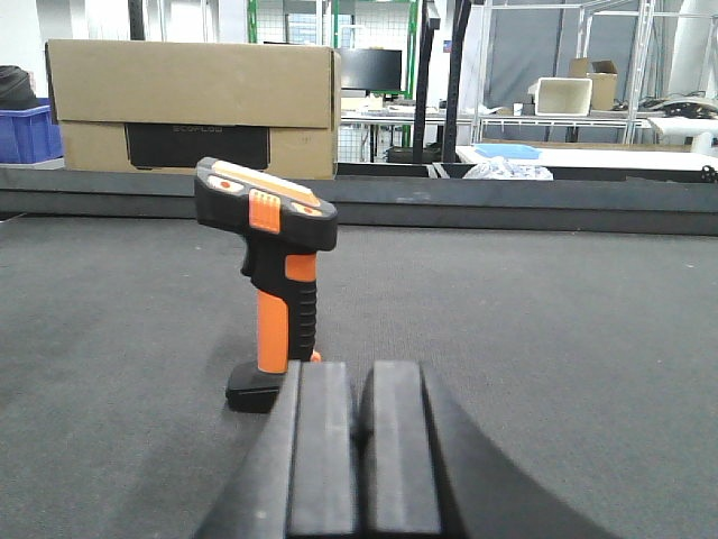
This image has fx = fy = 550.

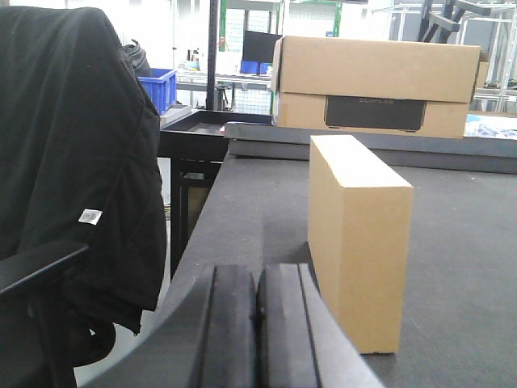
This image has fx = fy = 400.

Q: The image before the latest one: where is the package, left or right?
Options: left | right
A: left
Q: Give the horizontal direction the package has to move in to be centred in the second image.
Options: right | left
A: left
